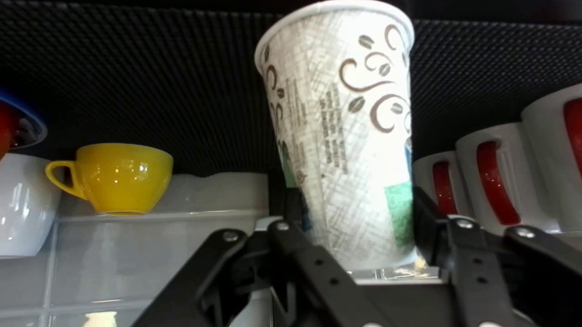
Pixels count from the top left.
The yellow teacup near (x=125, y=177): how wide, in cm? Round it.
7cm.
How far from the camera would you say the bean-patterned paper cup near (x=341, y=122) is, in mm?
133mm.
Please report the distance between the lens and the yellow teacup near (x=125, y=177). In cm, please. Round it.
32cm.
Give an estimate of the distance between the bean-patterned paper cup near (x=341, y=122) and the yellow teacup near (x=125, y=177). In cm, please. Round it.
26cm.
